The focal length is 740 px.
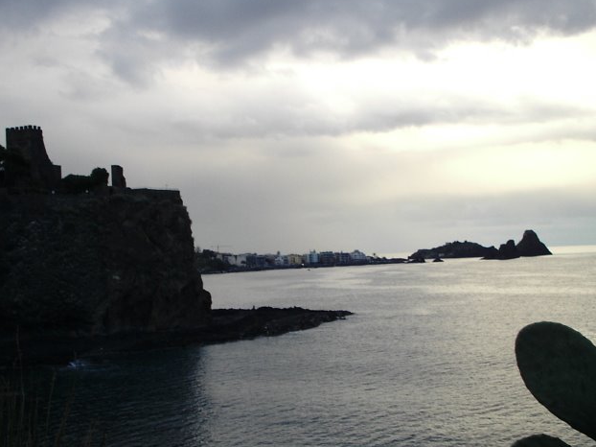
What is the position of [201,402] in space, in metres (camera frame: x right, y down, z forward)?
(-3.18, 5.91, 24.30)

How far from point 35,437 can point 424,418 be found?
1768 centimetres

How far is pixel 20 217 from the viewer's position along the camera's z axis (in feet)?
128

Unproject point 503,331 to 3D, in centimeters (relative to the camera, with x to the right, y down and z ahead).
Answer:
(1156, 607, 4174)

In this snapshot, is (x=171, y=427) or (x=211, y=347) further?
(x=211, y=347)

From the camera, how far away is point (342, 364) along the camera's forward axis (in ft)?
104

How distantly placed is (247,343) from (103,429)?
20.6 metres

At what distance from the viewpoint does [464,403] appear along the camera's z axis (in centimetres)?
2284

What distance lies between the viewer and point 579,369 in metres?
2.49

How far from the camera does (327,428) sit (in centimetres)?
2019

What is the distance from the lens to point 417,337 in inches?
1594

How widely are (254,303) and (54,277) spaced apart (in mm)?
35332

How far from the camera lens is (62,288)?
39073 mm

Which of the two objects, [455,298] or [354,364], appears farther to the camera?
[455,298]

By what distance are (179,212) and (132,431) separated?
2588 cm

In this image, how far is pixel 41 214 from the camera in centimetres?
3965

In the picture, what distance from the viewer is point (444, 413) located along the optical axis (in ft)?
70.1

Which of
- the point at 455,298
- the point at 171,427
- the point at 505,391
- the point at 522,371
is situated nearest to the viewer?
the point at 522,371

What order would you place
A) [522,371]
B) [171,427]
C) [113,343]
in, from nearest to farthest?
[522,371], [171,427], [113,343]

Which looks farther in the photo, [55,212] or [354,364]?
[55,212]

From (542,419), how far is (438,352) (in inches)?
527

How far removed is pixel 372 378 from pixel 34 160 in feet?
82.0

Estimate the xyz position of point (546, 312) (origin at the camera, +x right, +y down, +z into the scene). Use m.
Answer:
(17.40, 6.22, 52.07)
